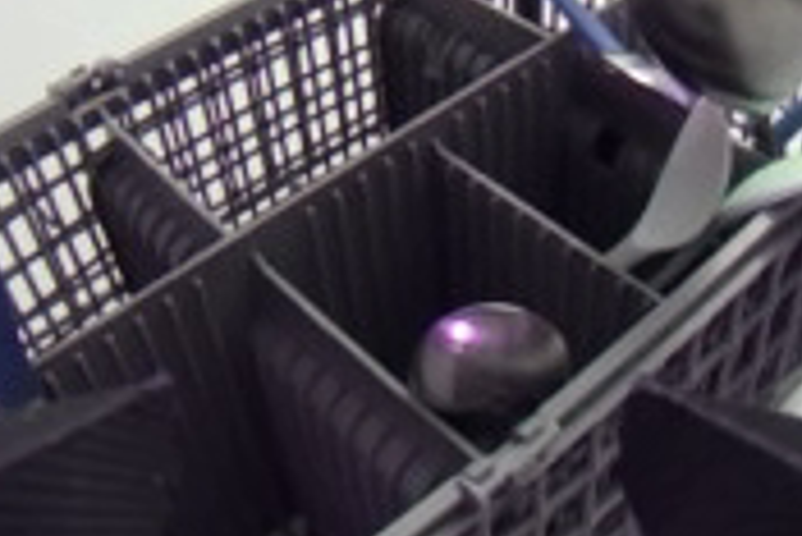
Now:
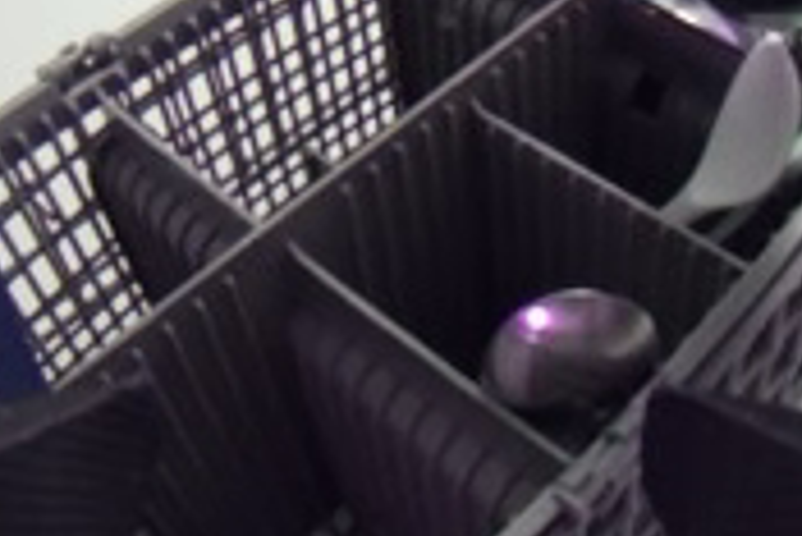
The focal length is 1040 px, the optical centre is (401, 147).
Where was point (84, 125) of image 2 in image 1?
[87, 141]
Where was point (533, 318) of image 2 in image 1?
[456, 330]
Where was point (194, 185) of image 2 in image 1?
[182, 202]
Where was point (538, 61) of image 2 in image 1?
[500, 110]
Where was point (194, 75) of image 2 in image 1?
[193, 105]
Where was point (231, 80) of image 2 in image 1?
[227, 111]
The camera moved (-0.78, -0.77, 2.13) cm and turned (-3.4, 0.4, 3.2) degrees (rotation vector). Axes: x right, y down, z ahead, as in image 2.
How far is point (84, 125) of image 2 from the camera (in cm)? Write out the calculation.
Same point in image 1: (87, 141)
Lens distortion: too large to triangulate
Estimated depth ≈ 23.5 cm
